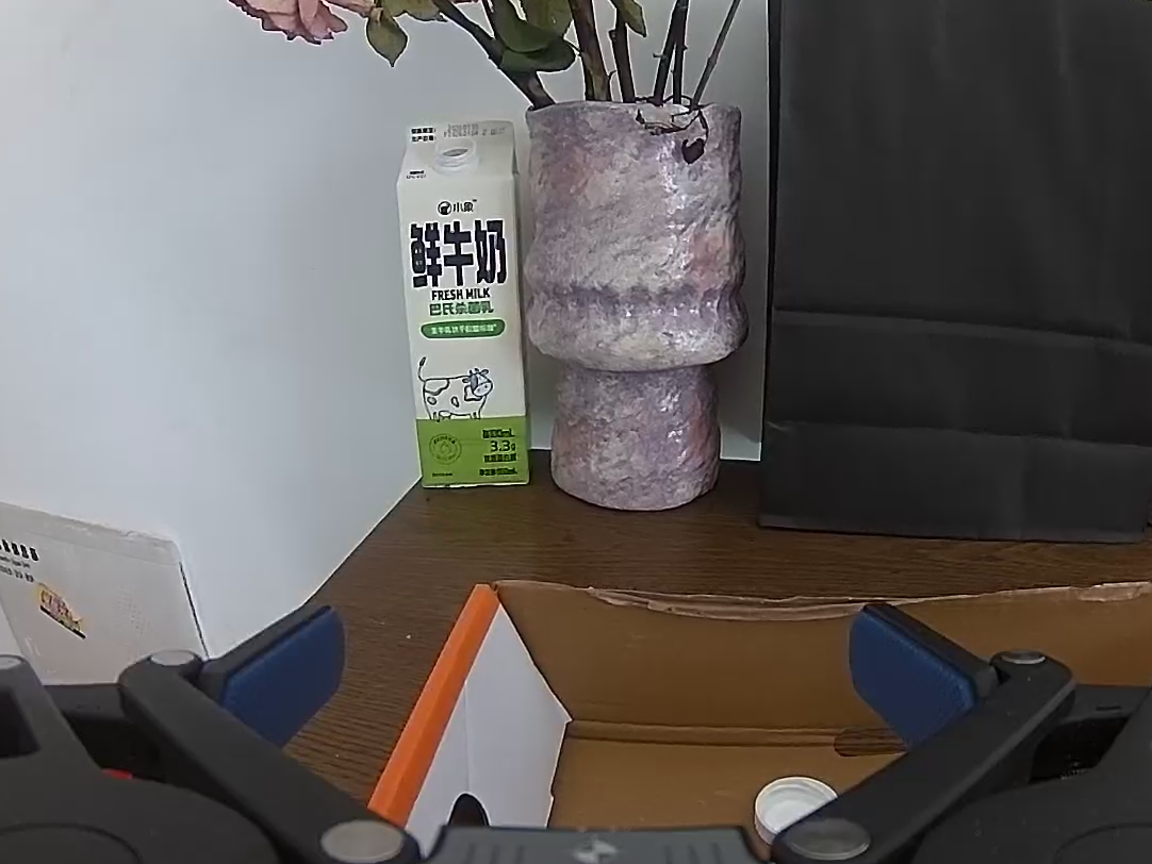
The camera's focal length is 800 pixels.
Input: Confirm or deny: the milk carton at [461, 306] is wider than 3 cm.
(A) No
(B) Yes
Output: (B)
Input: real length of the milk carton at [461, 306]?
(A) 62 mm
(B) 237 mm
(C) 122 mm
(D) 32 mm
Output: (B)
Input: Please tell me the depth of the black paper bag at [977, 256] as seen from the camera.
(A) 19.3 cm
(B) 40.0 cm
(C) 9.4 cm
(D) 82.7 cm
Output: (B)
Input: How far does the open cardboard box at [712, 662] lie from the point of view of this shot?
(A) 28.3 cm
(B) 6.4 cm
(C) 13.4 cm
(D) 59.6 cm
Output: (A)
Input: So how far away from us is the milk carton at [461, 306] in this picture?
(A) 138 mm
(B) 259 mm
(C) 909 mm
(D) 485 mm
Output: (D)
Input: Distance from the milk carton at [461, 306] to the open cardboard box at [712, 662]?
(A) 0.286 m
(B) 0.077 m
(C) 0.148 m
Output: (A)
